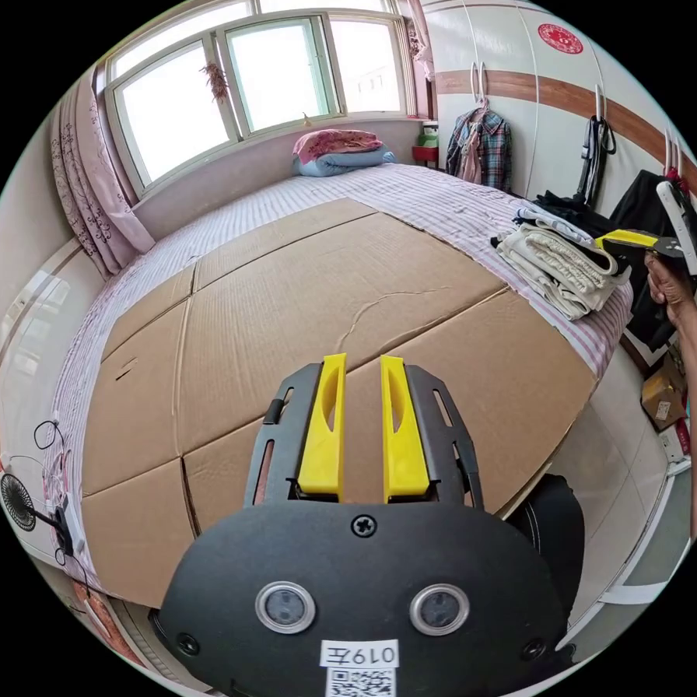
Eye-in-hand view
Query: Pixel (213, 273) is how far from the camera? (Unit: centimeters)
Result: 74.1 centimeters, roughly.
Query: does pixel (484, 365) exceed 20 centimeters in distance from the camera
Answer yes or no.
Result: Yes.
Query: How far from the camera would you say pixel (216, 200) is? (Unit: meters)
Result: 1.685 meters.
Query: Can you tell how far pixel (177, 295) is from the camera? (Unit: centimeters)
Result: Depth: 71.4 centimeters.
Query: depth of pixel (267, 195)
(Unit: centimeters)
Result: It's about 144.5 centimeters away.
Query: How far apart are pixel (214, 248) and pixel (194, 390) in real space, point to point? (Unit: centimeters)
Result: Looks like 91.5 centimeters.
